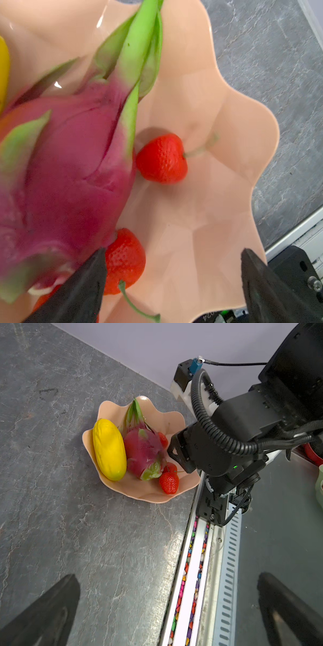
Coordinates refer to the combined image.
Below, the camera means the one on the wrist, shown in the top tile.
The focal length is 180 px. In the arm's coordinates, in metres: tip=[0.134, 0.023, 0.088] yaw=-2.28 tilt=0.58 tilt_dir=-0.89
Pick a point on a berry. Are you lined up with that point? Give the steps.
Berry: pixel (126, 258)
Going straight down, the gripper lands at: (163, 226)
Offset right in the picture ~ -0.026 m
Offset up in the picture ~ -0.009 m
Picture right, in the arm's axes = (cos(yaw), sin(yaw)) = (cos(-2.28), sin(-2.28)) = (-0.651, -0.759)
Picture up, in the arm's axes = (-sin(yaw), cos(yaw)) = (0.759, -0.651)
Move = offset right * picture right + offset up * picture up = -0.026 * (-0.651, -0.759) + (-0.009) * (0.759, -0.651) = (0.010, 0.026) m
Target = tip + move = (0.134, 0.023) + (0.010, 0.026) = (0.144, 0.049) m
Length of the move = sqrt(0.010**2 + 0.026**2) = 0.028 m
Lined up (within 0.02 m)? 0.028 >= 0.02, so no
